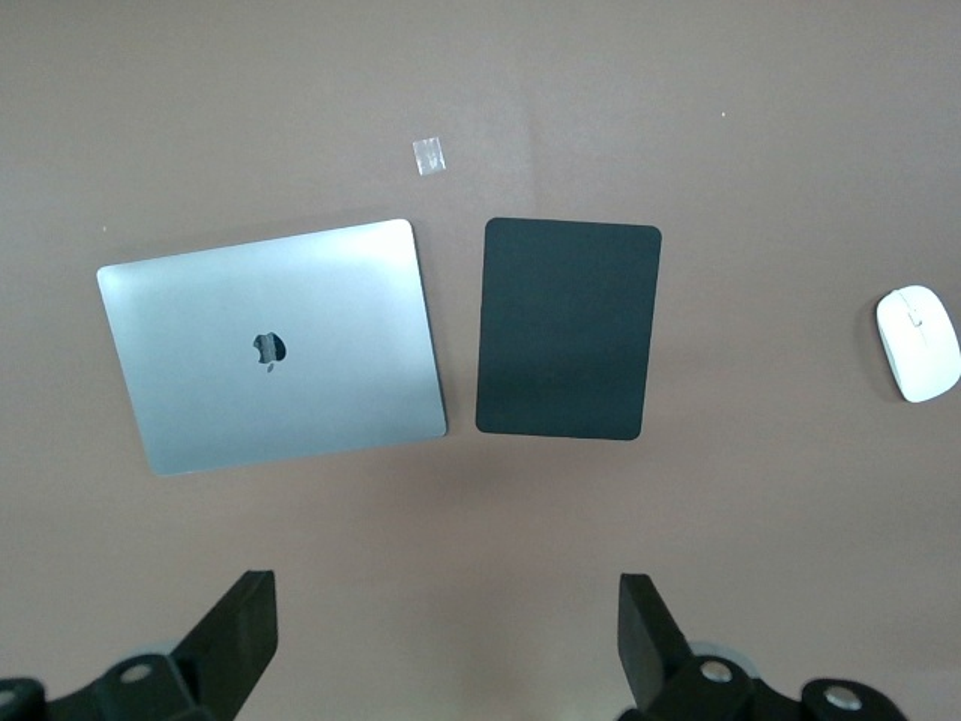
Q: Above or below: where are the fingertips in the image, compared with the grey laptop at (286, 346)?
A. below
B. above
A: A
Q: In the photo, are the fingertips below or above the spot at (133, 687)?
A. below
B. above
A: B
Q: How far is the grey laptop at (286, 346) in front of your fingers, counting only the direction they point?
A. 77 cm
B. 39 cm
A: B
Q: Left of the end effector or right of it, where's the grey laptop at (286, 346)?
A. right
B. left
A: B
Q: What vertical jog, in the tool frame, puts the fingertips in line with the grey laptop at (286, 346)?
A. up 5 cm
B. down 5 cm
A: A
